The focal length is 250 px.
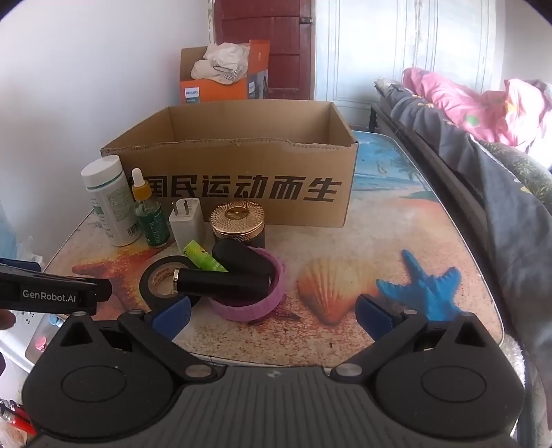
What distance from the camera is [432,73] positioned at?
72.7cm

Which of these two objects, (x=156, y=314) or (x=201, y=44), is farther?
(x=201, y=44)

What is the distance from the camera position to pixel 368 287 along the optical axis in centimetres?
23.6

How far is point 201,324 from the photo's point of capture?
0.21 metres

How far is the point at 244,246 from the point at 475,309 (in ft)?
0.83

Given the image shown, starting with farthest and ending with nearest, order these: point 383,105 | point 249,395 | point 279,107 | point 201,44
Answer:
point 201,44, point 383,105, point 279,107, point 249,395

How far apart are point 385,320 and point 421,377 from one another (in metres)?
0.05

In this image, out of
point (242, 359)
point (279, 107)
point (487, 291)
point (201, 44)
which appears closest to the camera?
point (242, 359)

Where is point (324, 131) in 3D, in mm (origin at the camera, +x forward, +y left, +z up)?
(418, -88, 180)

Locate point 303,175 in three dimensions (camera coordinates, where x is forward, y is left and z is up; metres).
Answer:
(0.259, -0.030, 0.061)

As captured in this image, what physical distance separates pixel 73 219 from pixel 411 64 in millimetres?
2356

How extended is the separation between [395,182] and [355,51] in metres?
1.78

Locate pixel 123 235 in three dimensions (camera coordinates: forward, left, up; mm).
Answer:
(274, 182, 0)

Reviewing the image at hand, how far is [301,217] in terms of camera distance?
29.8cm

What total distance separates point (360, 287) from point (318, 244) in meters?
0.07

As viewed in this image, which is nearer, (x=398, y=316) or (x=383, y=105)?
(x=398, y=316)

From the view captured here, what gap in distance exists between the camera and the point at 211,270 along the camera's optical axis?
0.703 feet

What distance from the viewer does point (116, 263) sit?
0.26 metres

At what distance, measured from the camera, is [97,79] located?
70.7 cm

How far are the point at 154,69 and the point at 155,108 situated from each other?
8.93 inches

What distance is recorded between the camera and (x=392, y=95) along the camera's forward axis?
825 millimetres

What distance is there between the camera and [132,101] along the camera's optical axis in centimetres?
97.5

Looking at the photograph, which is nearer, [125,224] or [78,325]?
[78,325]
